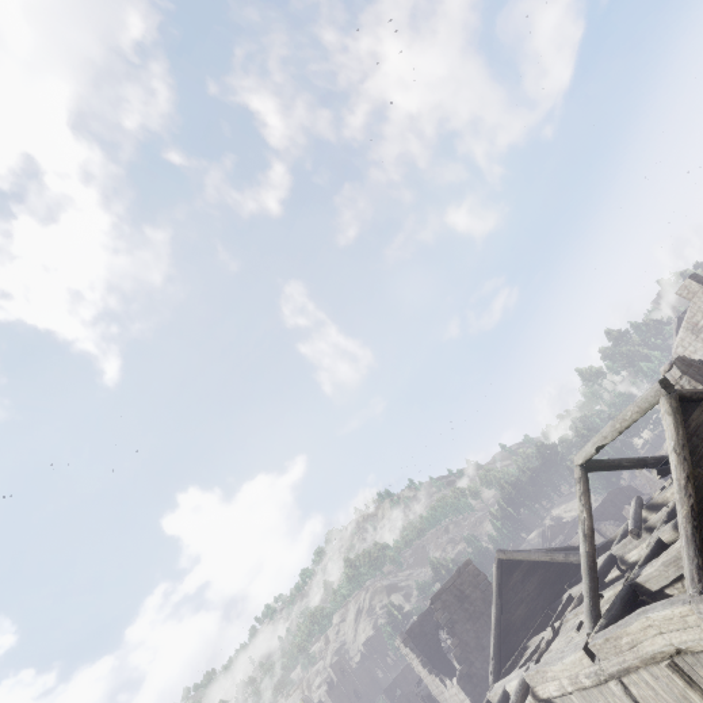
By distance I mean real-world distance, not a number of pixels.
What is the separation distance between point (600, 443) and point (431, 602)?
65.5ft

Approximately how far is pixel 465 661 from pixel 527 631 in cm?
893

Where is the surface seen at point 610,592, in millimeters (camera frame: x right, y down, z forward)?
(8093, 7435, 13124)

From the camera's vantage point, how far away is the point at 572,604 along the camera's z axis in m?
16.3

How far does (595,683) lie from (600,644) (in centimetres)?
174

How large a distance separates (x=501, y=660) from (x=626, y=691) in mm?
9779

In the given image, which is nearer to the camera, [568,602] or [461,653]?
[568,602]

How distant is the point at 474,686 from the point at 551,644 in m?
13.8

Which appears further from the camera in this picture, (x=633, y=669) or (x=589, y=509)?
(x=589, y=509)

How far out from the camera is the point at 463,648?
87.6 feet

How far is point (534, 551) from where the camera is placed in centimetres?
2059

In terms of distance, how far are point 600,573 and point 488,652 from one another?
1347cm

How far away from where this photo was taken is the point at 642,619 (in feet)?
30.1

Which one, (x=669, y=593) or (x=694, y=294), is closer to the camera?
(x=669, y=593)

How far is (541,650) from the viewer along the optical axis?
1519cm

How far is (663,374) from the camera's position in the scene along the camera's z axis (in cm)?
1692

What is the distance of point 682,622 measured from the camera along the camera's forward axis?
8.28m

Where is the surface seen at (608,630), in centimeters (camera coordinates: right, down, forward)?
(644, 688, 1052)

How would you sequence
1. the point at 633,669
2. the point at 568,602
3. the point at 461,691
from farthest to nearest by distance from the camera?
the point at 461,691, the point at 568,602, the point at 633,669

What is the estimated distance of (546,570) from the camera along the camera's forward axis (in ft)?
70.3

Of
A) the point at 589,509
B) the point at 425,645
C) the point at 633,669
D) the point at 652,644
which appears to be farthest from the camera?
the point at 425,645

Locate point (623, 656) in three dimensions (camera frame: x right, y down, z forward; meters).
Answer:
(6.52, 7.20, 10.07)

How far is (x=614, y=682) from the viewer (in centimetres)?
1076
